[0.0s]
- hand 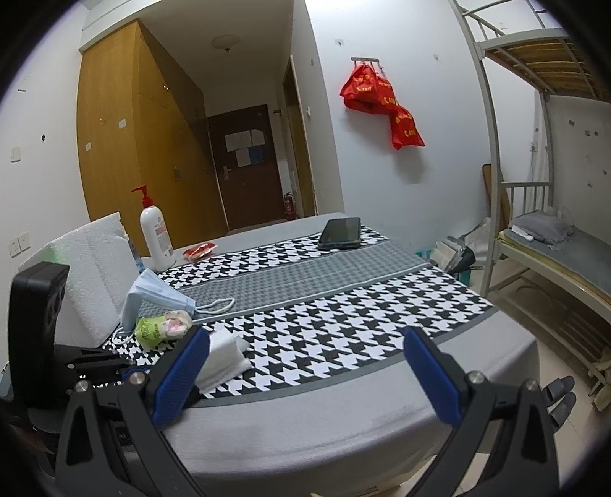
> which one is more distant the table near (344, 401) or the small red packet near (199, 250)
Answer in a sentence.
My answer is the small red packet.
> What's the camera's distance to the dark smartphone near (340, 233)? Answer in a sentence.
The dark smartphone near (340, 233) sits about 442 mm away.
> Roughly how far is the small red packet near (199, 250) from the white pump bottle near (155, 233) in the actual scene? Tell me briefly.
Close to 109 mm.
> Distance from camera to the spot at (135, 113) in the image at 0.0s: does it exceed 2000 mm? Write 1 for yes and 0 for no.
0
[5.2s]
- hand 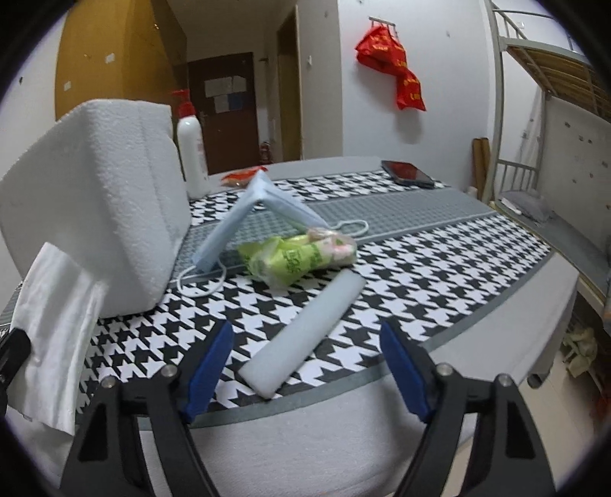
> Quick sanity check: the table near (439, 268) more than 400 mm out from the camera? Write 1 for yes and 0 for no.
0
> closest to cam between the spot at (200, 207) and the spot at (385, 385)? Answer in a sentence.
It looks like the spot at (385, 385) is nearer.
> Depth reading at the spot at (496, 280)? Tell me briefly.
166 mm.
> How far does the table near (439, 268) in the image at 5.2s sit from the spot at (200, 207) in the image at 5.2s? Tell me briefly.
331 mm or so.
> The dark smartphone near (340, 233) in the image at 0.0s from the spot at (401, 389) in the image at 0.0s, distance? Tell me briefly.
About 333 mm, straight-line.
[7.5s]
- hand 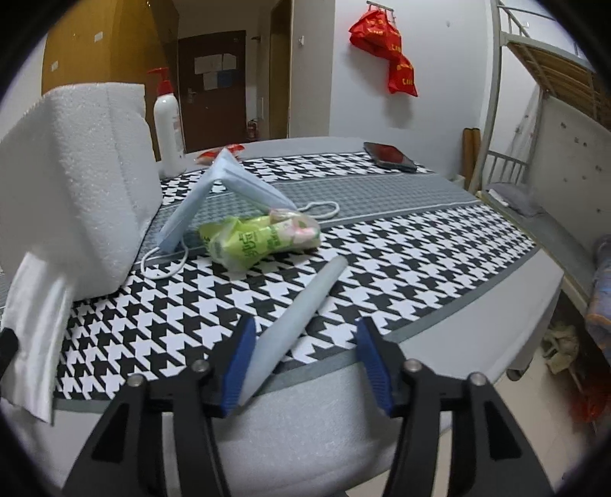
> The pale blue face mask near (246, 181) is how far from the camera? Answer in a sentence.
The camera is 161 mm from the pale blue face mask near (246, 181).
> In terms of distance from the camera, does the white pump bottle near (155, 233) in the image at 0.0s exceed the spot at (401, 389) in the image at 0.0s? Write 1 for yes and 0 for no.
1
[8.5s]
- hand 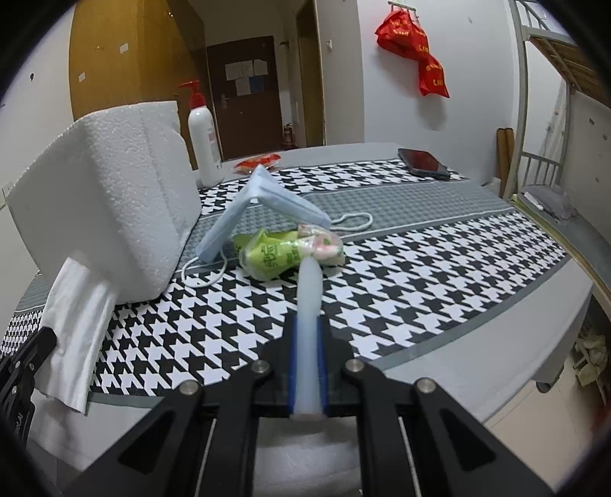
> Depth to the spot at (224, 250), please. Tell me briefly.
222 mm.
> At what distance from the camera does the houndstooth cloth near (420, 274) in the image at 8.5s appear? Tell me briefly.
Maybe 177 mm.
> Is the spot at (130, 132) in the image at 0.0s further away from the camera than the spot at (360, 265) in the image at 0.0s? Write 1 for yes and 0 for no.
1
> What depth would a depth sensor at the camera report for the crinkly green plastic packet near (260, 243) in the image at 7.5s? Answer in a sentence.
The camera is 153 mm from the crinkly green plastic packet near (260, 243) in the image at 7.5s.
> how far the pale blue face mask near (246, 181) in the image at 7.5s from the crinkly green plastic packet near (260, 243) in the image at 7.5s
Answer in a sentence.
It's about 49 mm.
